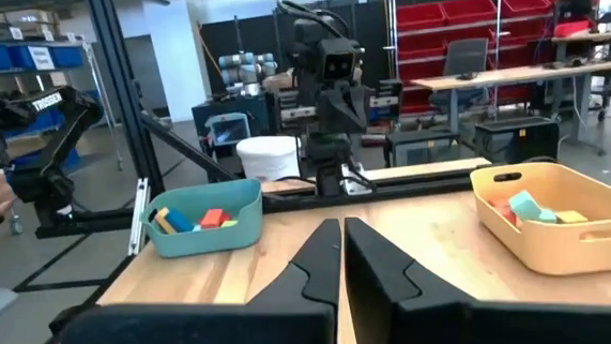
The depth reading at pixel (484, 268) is 45.9cm.
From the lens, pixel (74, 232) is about 74.0cm away.
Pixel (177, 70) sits 452.5cm from the camera.
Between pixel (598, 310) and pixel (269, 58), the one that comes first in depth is pixel (598, 310).
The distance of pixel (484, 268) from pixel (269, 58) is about 289.7cm.
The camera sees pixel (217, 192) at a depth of 67.7cm.
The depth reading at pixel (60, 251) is 250.4cm.
